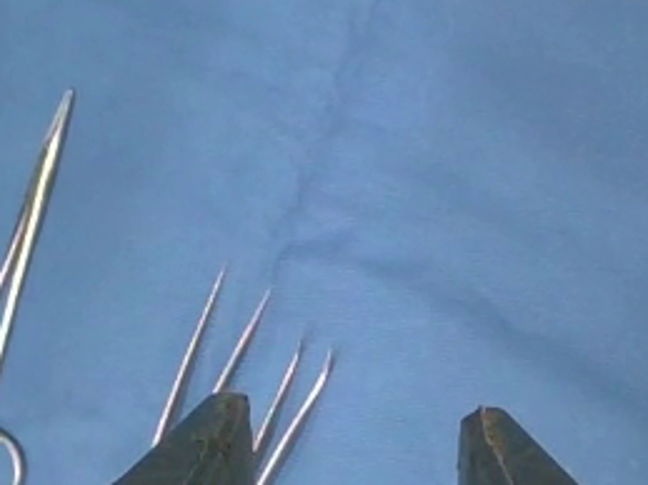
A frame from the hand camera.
Which is further into the scene, the point at [6, 178] or the point at [539, 281]?
point at [6, 178]
distance camera the point at [429, 138]
[cm]
33.3
Camera distance of the point at [306, 288] in cm?
35.2
How far away does the point at [286, 333] sit from the point where this was shot in cm?
35.6
So is the point at [81, 111] further from the camera than 20cm, would you say? (yes/no)
Yes
